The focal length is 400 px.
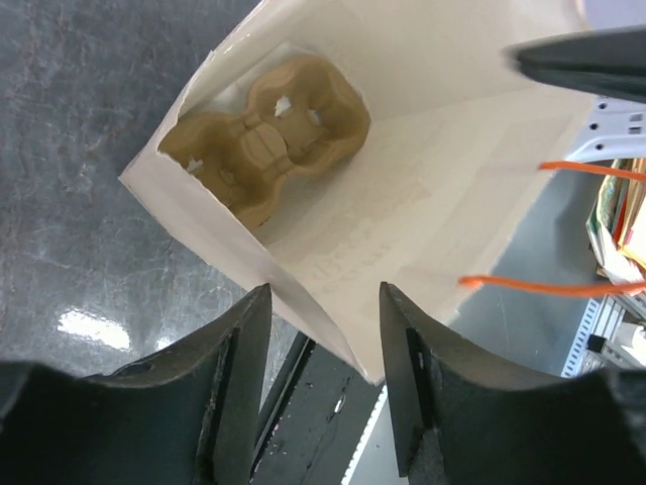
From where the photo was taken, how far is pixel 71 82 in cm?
31.8

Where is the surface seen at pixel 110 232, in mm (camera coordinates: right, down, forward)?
(-189, -10, 341)

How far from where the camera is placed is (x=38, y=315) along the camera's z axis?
1.056 feet

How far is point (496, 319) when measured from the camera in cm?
57.8

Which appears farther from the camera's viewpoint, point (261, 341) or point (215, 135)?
point (215, 135)

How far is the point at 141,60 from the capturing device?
339mm

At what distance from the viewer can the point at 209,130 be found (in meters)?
0.333

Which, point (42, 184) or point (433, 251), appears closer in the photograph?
point (433, 251)

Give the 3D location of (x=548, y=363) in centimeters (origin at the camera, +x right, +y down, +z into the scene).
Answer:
(36.3, 19.7, 64.8)

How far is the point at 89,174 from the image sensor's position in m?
0.329

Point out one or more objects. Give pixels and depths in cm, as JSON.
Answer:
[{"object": "carrier", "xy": [267, 136], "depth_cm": 34.6}, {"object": "bag", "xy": [444, 172], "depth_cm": 27.5}]

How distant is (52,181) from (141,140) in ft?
0.251

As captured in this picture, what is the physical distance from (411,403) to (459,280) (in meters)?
0.129

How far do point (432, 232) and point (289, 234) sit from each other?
149 millimetres

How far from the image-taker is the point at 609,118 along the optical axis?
0.331m

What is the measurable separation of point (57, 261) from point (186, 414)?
33.1 cm

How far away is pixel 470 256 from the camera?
216 mm

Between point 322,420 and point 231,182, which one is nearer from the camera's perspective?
point 231,182
